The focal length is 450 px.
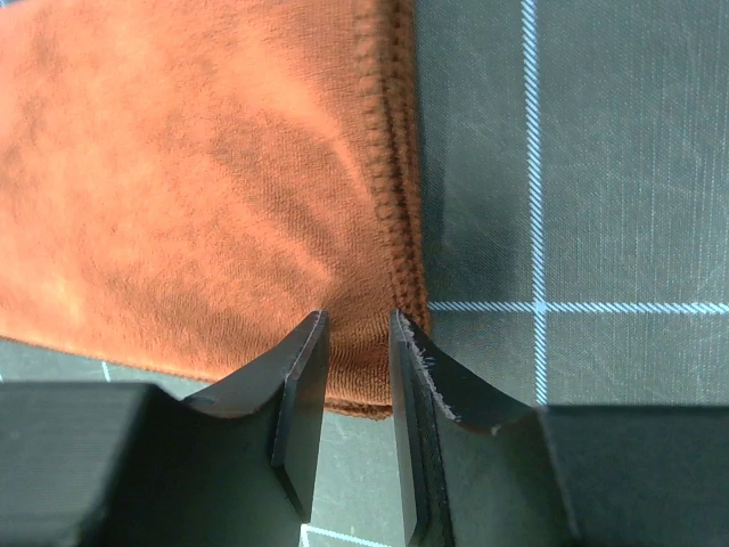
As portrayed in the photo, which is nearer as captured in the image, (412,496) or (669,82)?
(412,496)

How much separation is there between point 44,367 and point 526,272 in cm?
26.9

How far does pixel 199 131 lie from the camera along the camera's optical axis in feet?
0.523

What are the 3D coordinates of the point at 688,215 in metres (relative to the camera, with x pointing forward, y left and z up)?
(0.116, -0.085, 0.015)

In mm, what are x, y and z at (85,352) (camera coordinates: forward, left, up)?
(222, 141, -40)

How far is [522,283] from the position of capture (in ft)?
0.450

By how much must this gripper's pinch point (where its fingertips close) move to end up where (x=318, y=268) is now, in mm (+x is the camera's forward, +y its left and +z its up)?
(5, 14, 20)

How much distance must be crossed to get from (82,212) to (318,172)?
0.119 m

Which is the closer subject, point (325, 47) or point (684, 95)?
point (684, 95)

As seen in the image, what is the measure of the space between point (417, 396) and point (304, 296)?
0.077 meters

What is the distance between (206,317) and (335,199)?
77 millimetres

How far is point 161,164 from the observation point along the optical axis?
17.0 cm

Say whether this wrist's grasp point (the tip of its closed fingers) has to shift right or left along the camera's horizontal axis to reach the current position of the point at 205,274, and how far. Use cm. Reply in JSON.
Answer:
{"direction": "left", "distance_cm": 6.0}

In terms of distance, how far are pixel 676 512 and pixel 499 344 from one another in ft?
0.387

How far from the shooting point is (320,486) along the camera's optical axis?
0.192 m

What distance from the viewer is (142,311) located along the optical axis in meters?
0.194

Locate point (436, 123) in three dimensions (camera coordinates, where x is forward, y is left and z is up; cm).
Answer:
(13.5, -2.1, 4.5)

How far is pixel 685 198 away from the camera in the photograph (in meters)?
0.115

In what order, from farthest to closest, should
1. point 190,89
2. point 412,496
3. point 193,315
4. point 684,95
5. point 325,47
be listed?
point 193,315 → point 190,89 → point 325,47 → point 684,95 → point 412,496

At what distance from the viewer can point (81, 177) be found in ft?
0.619

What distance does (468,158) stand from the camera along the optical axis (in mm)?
134

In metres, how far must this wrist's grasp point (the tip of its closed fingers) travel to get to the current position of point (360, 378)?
0.020

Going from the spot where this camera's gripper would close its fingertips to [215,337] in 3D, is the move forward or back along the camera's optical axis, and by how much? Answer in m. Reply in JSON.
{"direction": "forward", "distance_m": 0.031}

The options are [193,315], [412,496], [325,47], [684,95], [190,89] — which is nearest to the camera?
[412,496]

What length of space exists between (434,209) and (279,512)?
9.7 cm

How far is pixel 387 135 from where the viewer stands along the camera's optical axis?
13.4cm
